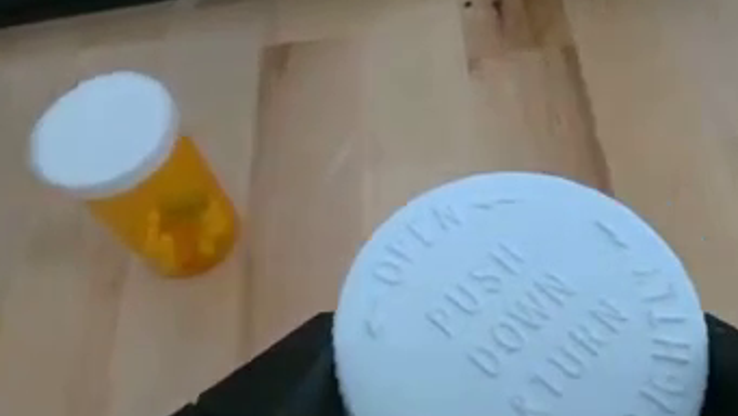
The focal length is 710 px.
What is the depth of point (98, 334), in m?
0.253
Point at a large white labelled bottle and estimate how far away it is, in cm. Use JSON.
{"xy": [522, 367], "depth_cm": 9.0}
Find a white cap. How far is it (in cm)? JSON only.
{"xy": [137, 174], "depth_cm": 20.9}
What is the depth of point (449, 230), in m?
0.101
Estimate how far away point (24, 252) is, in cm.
27.6
